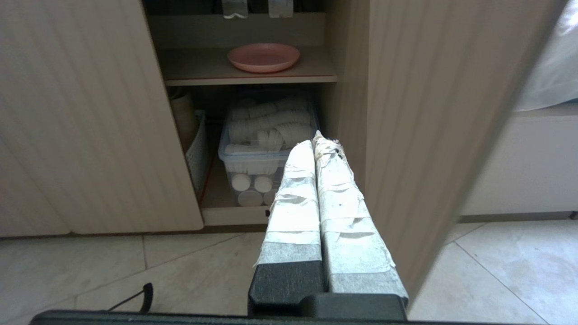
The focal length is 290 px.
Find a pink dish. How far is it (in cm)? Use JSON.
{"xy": [262, 58], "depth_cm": 84.9}
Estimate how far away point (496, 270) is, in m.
0.861
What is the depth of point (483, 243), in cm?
93.7
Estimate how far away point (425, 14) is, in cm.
33.6
